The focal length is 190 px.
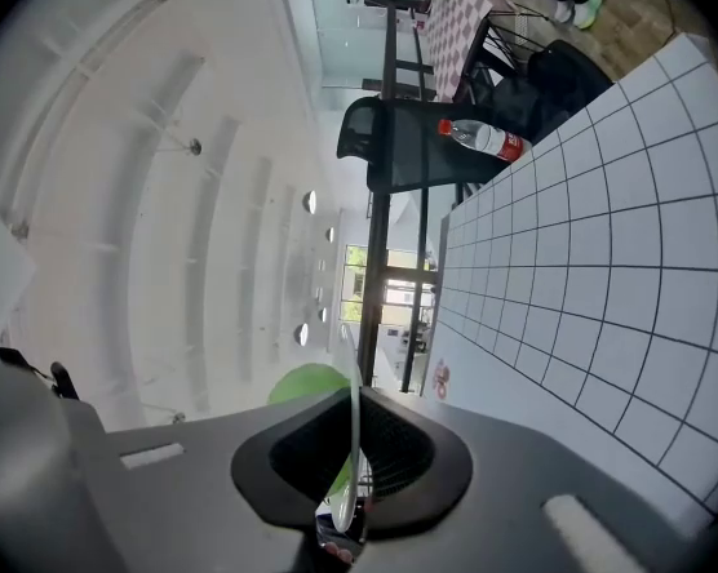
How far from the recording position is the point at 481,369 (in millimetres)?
382

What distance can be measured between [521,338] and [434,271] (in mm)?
548

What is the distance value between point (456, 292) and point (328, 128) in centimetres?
449.4

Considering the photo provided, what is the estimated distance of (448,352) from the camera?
547 millimetres

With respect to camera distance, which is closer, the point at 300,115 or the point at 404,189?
the point at 404,189

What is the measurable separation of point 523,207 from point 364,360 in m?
0.734

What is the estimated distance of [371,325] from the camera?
79.3 centimetres

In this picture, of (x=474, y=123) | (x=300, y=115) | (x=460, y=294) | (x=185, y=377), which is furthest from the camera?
(x=300, y=115)

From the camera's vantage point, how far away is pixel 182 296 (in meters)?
2.380

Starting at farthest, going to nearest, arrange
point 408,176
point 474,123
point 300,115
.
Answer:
point 300,115 → point 408,176 → point 474,123

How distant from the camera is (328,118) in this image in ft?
10.594

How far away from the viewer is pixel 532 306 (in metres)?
0.266

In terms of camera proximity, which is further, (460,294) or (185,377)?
(185,377)

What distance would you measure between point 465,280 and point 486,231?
0.145 metres

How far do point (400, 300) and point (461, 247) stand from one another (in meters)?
5.680

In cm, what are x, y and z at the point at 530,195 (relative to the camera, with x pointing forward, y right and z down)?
(27.3, 31.5, -16.9)

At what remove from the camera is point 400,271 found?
81.4 centimetres

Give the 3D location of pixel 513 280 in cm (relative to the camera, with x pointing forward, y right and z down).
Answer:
(32.1, 29.8, -1.2)

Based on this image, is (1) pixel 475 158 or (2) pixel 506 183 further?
(1) pixel 475 158

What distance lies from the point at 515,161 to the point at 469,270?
286 mm

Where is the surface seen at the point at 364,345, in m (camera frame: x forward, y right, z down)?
(0.790, 0.024, 0.244)

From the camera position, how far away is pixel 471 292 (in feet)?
1.529

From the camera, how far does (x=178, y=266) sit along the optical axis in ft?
7.428
